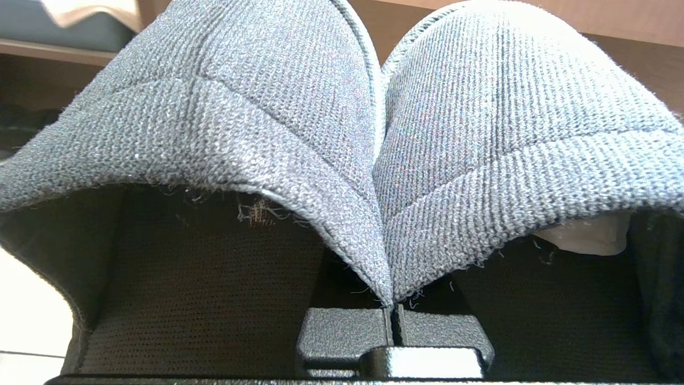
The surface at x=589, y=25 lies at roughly 710 mm from the camera.
